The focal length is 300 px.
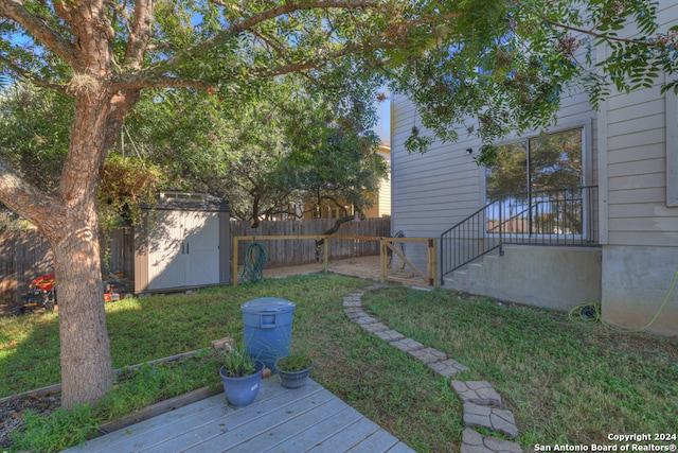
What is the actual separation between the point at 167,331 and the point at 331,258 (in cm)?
768

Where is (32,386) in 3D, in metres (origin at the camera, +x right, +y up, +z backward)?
(-2.68, -1.40, -2.62)

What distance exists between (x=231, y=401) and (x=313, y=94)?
328cm

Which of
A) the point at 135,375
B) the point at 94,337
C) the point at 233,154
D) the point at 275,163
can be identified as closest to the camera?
the point at 94,337

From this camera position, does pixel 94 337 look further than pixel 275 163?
No

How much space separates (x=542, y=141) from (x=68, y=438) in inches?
283

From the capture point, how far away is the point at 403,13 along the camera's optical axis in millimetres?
2658

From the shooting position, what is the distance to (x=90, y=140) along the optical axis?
2100 millimetres

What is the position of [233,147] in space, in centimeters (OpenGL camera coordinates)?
(-231, 171, -656)

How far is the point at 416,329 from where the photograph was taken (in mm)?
3887

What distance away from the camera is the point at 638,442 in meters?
1.90

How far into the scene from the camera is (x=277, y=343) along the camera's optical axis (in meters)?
2.73

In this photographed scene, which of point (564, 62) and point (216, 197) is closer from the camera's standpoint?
point (564, 62)

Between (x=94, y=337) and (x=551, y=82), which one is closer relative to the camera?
(x=94, y=337)

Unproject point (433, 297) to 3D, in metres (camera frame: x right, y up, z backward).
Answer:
(1.72, -1.29, -5.43)

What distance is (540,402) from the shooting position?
2.33 metres

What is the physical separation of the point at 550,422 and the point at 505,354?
3.53 feet

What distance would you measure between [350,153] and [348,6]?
5.95 metres

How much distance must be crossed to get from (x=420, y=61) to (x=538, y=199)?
12.1ft

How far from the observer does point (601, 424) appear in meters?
2.06

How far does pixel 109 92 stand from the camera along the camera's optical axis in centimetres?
212

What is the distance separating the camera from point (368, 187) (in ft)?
36.2

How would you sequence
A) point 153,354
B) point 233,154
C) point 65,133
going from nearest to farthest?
point 153,354 < point 65,133 < point 233,154
